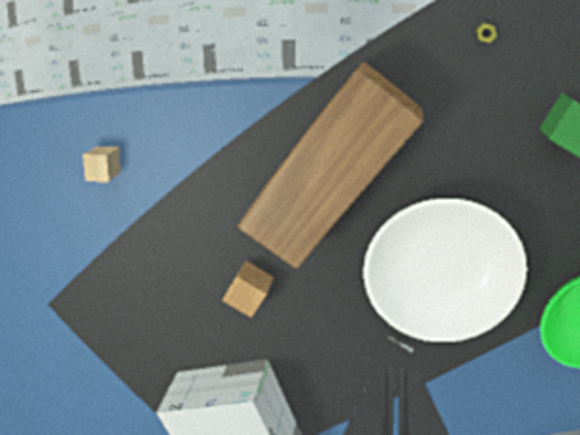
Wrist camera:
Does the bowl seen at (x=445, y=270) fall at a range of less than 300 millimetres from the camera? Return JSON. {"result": false}
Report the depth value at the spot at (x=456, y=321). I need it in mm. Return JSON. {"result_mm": 460}
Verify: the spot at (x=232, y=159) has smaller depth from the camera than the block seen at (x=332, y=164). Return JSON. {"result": false}
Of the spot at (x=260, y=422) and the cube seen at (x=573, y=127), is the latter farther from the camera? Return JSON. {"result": false}
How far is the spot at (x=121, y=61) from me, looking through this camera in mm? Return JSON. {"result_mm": 1188}
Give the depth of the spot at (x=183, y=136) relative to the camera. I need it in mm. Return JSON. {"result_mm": 464}
